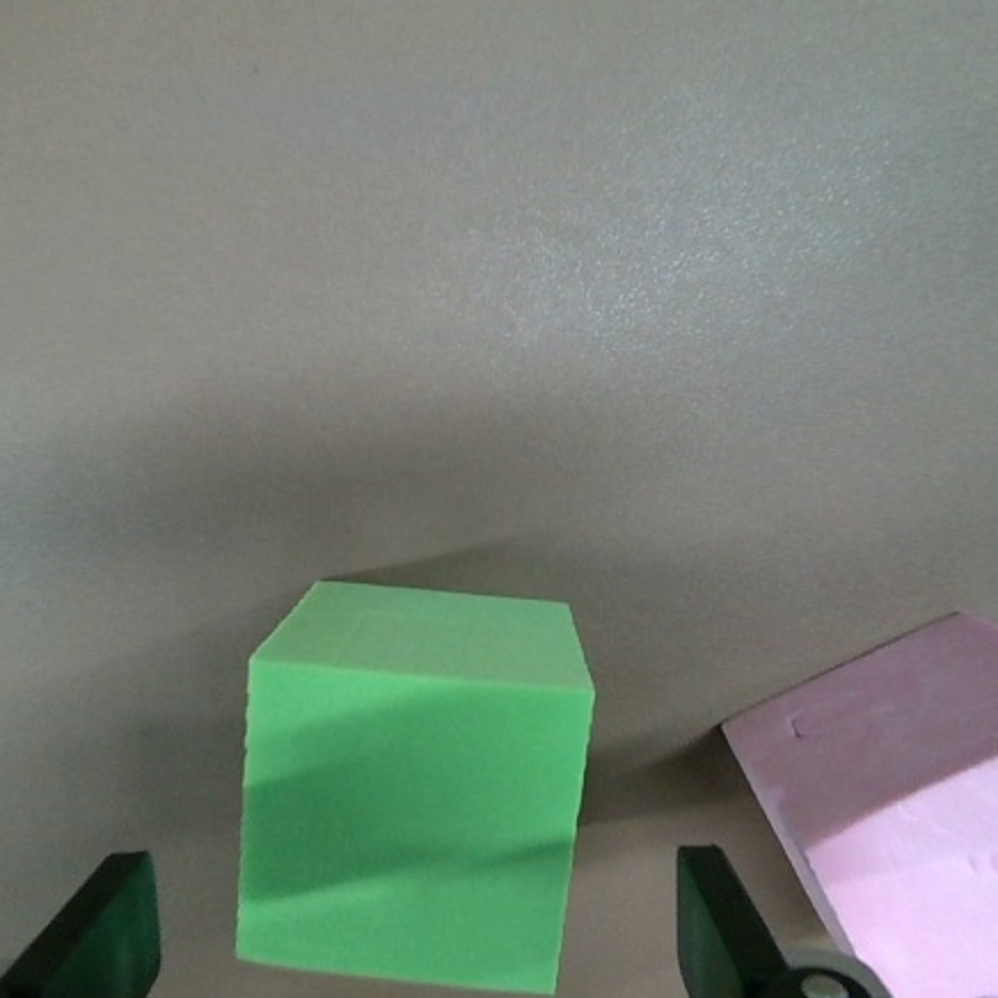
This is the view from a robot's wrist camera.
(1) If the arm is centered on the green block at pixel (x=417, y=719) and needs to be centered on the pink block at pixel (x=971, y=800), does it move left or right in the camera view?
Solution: Right.
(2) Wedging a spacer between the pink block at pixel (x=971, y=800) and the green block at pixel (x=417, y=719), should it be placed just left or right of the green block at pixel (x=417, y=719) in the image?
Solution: Right.
